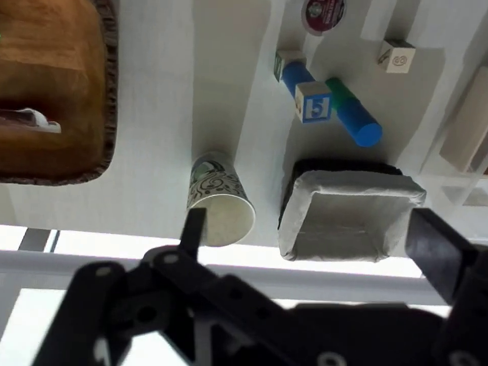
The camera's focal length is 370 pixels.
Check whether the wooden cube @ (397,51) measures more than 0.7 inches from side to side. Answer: Yes
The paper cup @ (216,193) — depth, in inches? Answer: It's about 16.7 inches away.
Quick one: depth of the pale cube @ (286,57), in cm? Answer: Somewhere near 42.7 centimeters.
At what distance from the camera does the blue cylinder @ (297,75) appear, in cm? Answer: Its depth is about 40.2 centimeters.
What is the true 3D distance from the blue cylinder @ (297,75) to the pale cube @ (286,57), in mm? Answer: 38 millimeters or so.
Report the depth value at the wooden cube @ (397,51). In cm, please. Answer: I'd estimate 43.6 centimeters.
